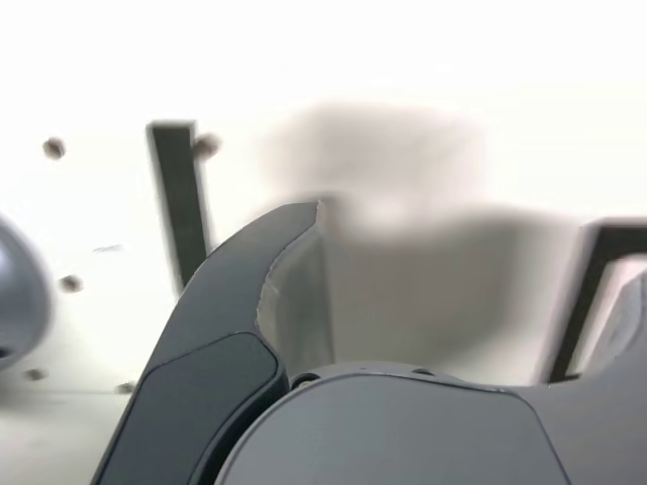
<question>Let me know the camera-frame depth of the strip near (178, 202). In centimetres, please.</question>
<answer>17.3 cm</answer>
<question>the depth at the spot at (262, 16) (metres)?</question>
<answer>0.142 m</answer>
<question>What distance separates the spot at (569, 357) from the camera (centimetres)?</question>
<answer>20.8 cm</answer>
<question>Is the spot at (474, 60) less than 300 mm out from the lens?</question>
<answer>Yes</answer>
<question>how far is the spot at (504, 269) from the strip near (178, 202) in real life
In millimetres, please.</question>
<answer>153 mm</answer>
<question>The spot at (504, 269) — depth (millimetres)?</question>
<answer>186 mm</answer>
